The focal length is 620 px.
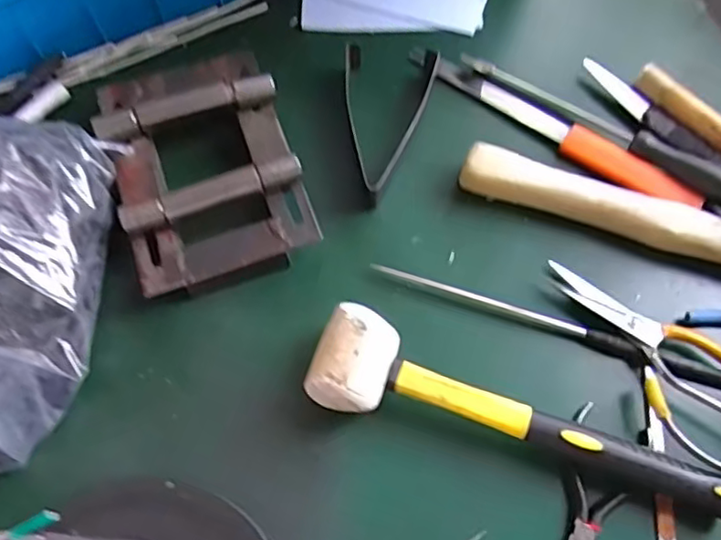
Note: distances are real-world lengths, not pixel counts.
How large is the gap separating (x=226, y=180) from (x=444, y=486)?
265mm

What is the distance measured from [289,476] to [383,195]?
0.745ft

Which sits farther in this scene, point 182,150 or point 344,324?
point 182,150

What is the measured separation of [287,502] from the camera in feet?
1.371

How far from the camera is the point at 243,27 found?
59.1cm

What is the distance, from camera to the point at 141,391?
450 millimetres

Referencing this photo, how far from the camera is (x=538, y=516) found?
400mm

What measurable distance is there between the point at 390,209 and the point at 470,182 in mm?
67

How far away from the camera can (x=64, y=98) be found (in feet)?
1.759

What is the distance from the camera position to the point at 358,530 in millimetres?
406

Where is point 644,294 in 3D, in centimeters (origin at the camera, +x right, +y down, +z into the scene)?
(21.5, 1.8, 46.8)

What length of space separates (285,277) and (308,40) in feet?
0.795

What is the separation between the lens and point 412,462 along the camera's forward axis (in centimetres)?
41.8

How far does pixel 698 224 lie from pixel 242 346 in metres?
0.351

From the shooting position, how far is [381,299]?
46.7 cm

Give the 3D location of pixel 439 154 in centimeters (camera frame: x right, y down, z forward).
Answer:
(6.7, -9.8, 52.8)

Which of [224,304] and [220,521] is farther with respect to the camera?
[224,304]

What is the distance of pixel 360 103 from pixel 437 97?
7.1 cm

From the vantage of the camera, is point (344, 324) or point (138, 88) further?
point (138, 88)

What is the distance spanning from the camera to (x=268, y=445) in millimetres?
434

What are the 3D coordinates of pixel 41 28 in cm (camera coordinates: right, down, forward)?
(-27.3, -20.6, 53.0)

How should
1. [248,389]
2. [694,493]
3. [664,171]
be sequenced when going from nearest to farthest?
[694,493]
[248,389]
[664,171]

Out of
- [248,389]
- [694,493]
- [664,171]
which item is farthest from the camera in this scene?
[664,171]
